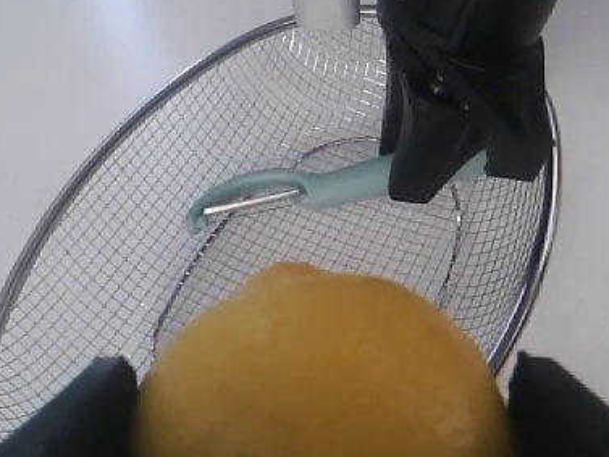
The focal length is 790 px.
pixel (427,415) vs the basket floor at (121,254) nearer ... pixel (427,415)
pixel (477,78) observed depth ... 28.9 centimetres
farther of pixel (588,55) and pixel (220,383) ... pixel (588,55)
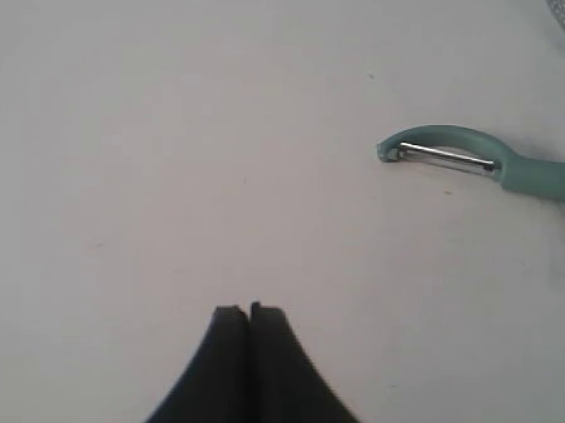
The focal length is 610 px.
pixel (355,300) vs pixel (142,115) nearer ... pixel (355,300)
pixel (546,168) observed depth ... 30.3 centimetres
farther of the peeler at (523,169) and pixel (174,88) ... pixel (174,88)
